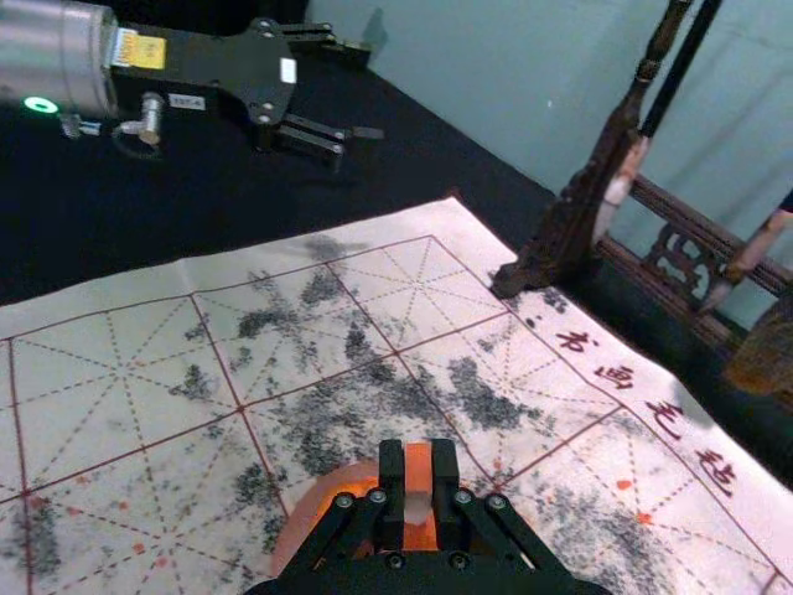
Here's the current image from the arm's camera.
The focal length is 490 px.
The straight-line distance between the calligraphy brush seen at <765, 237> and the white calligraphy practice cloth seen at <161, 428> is 12.2 inches.
